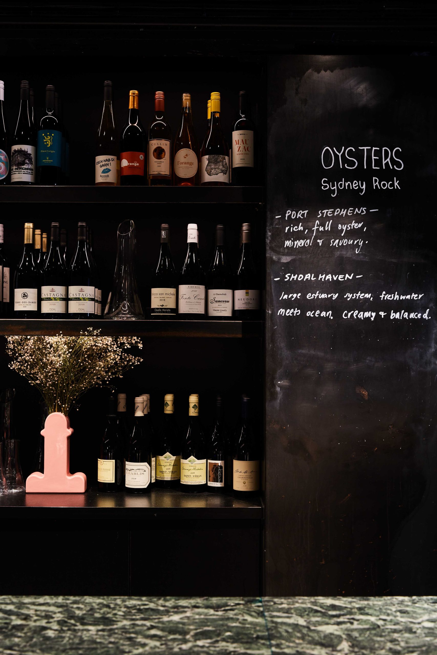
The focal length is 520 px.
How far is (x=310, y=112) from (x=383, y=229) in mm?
446

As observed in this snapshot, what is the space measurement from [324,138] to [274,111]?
7.3 inches

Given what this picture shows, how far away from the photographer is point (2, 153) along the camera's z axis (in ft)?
5.99

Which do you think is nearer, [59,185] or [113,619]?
[113,619]

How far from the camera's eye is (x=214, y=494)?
1736 mm

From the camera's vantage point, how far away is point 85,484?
1757 millimetres

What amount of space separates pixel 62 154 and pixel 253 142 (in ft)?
2.22

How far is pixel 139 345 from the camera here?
175 centimetres

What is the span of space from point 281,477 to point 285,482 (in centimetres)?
2

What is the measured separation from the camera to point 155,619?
23.2 inches

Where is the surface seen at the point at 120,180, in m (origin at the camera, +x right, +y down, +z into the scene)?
(-0.35, -0.52, 1.84)

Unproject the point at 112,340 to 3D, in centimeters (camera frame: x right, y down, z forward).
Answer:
(-38, 5, 186)

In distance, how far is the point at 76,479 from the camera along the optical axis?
1.73 metres

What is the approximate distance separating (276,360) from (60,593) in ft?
3.24

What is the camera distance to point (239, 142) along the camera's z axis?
1788 millimetres

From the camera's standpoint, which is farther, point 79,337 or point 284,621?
point 79,337

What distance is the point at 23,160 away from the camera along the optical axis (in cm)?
179

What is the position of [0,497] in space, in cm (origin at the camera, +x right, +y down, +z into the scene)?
(-72, 56, 171)

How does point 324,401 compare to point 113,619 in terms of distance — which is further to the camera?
point 324,401

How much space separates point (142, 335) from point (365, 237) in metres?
0.78

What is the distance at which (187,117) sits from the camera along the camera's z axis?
6.40 ft
